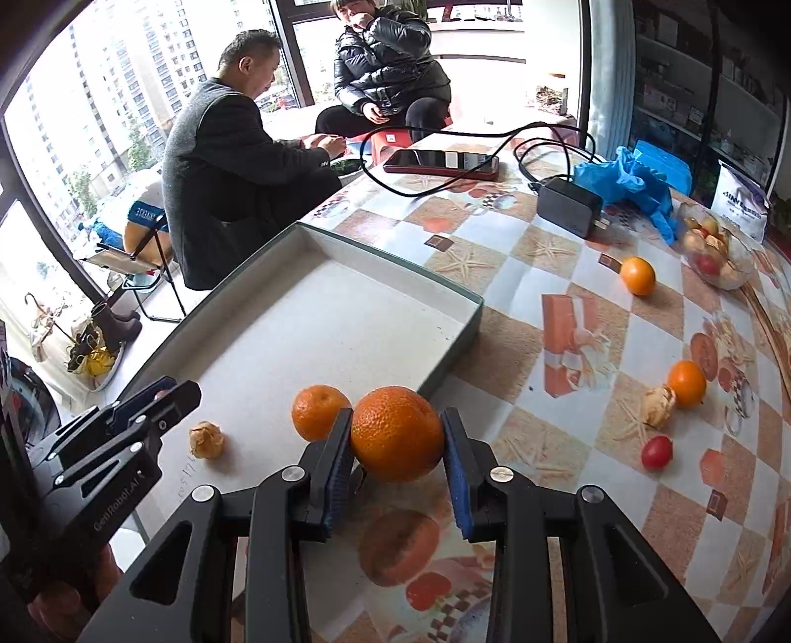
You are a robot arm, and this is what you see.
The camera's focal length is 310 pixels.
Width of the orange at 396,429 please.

3.2 centimeters.

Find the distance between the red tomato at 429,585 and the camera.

12.8 centimeters.

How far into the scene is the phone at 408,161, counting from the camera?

38.2 centimeters.

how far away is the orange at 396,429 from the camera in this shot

9.5 centimeters.

